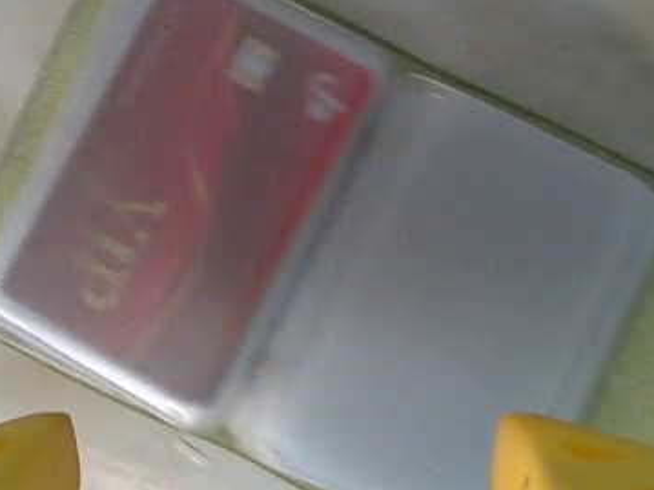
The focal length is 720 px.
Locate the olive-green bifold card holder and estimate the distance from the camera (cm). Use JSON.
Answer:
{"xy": [500, 263], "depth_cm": 17.0}

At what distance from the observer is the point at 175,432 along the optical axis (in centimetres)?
17.9

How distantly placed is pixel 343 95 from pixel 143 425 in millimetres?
94

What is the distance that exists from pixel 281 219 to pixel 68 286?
5.2 centimetres

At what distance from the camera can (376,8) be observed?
17.1cm

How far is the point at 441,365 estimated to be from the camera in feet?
0.562

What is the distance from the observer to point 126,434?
0.178 meters

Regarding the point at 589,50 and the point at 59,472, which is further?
the point at 589,50

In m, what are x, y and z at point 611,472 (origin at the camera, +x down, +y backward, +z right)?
(0.023, -0.077, 0.029)

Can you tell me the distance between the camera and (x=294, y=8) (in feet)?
0.546

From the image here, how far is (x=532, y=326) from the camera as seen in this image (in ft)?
0.565

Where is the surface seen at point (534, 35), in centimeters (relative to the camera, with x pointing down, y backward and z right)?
(-5.1, -17.4, 5.1)

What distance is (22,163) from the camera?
166 mm

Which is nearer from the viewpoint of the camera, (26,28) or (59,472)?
(59,472)

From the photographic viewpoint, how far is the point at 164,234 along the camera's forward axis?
0.534 ft

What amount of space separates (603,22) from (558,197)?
1.80 inches
